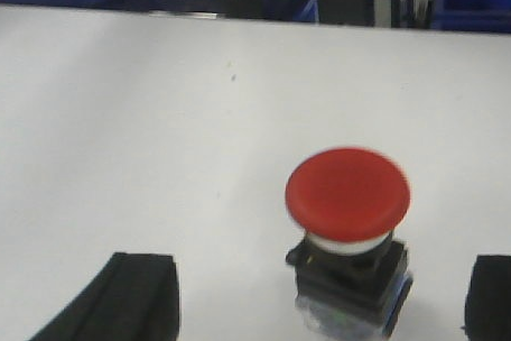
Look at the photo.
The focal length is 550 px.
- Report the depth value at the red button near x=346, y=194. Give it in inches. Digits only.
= 5.8
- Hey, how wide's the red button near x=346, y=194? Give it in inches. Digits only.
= 1.3
